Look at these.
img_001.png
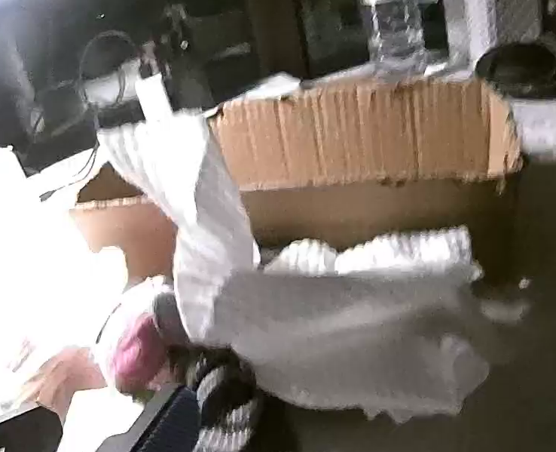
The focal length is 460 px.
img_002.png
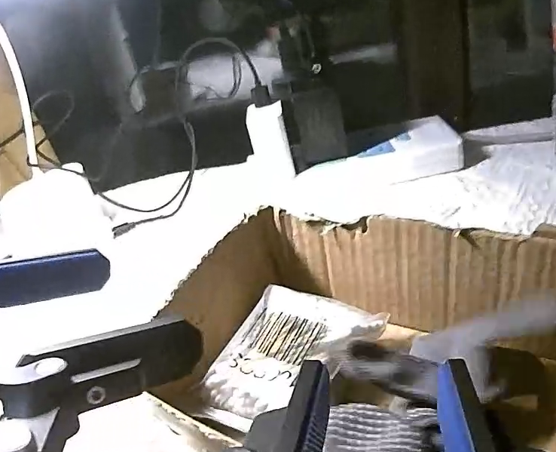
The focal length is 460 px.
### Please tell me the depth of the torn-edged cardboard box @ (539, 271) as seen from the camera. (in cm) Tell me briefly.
18.2 centimetres or so.

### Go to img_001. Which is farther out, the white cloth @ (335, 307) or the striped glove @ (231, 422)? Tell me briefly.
The farther one is the striped glove.

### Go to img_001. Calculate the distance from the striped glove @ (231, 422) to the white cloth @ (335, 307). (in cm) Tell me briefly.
Just about 7.8 centimetres.

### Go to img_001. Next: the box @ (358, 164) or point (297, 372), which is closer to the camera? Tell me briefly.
Point (297, 372) is closer to the camera.

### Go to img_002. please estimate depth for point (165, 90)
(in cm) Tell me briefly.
Looks like 49.4 centimetres.

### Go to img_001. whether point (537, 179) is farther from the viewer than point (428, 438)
Yes.

